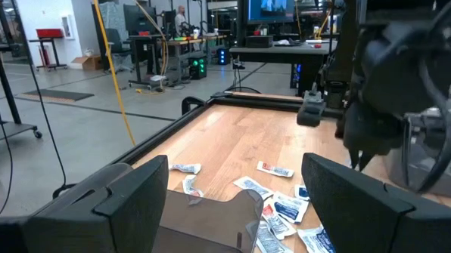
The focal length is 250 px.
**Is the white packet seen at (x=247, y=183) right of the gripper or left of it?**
right

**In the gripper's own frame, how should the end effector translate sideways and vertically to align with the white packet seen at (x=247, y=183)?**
right: 4.7 cm; down: 17.8 cm

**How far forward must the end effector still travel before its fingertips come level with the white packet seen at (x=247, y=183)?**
about 24.1 cm

